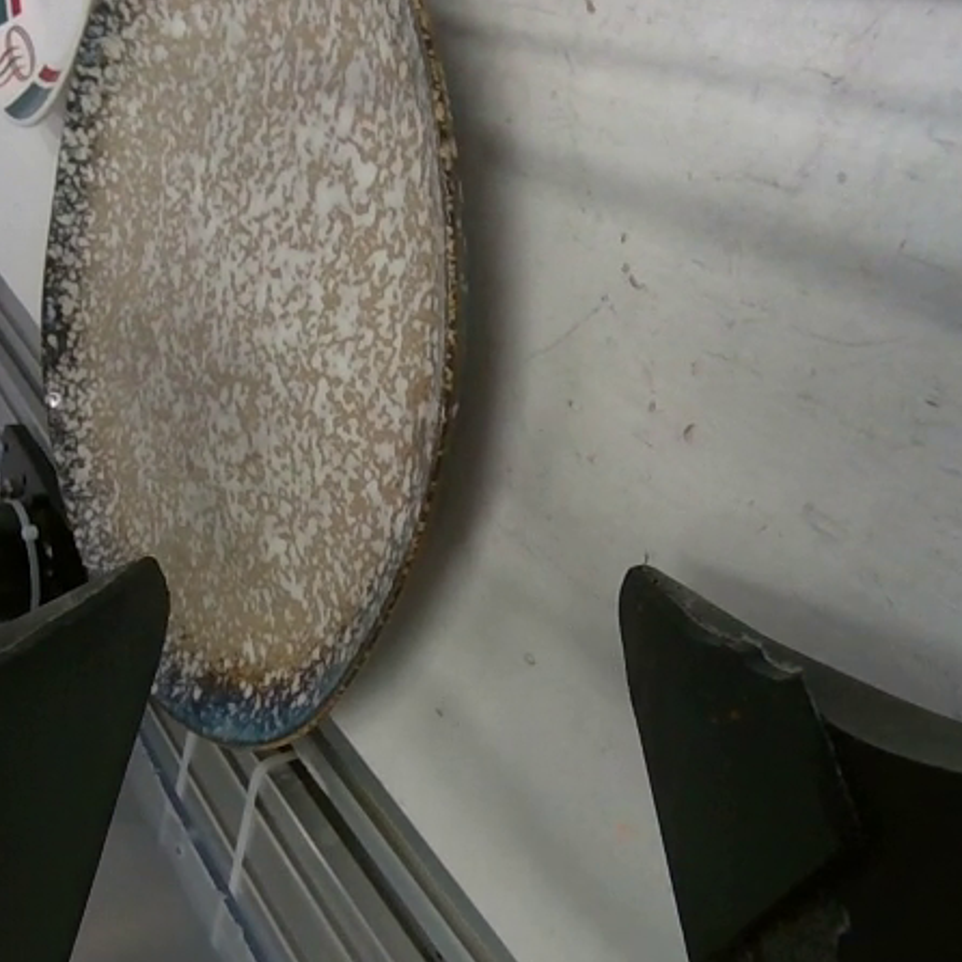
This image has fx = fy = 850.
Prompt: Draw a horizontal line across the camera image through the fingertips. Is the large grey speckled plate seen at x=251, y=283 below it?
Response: No.

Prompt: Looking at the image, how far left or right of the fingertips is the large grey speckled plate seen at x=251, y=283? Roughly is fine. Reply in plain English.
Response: For the large grey speckled plate seen at x=251, y=283: 2 inches to the left.

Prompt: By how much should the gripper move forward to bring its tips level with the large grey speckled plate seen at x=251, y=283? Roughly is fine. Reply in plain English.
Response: I'd say 5 inches.

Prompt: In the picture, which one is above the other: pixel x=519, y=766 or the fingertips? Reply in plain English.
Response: The fingertips appear above pixel x=519, y=766 in the picture.

